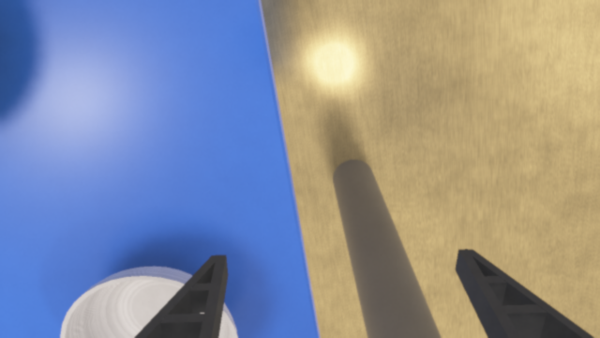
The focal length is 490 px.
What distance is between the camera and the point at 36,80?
12.38 inches

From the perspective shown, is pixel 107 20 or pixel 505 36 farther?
pixel 505 36

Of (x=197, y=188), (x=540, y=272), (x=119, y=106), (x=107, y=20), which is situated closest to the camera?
(x=107, y=20)

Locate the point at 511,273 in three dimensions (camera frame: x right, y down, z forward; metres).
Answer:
(0.515, 0.255, 1.190)

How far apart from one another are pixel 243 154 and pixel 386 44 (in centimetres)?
69.1

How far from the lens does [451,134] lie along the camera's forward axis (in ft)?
3.40

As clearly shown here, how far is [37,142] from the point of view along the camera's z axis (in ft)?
1.09

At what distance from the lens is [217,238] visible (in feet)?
1.20

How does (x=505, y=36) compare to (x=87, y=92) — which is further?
(x=505, y=36)

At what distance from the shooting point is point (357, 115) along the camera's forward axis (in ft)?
3.33

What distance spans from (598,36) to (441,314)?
722mm

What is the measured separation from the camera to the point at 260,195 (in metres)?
0.35

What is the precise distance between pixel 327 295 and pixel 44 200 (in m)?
0.93

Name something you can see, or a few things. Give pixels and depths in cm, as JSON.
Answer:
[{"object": "bowl", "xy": [128, 304], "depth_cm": 38.3}]

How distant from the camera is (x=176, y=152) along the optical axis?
338 millimetres

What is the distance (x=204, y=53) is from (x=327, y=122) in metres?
0.72

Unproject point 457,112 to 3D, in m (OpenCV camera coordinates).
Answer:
(0.329, -0.118, 1.018)

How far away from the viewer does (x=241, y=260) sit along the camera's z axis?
37.6 centimetres
